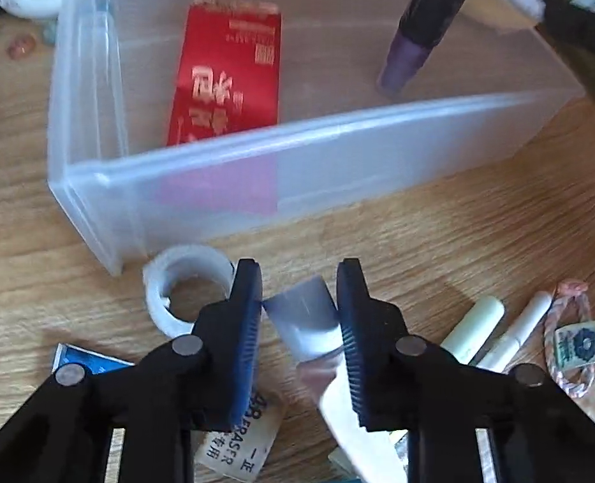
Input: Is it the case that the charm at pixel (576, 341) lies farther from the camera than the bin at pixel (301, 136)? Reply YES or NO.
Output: YES.
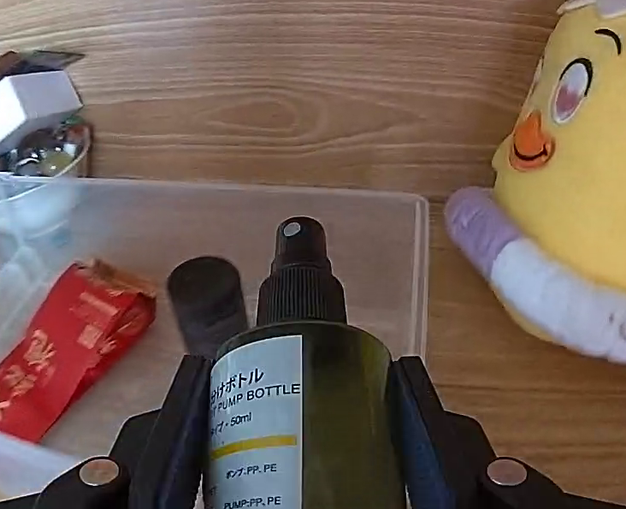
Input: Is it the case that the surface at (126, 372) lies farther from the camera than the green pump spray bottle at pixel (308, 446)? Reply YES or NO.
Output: YES.
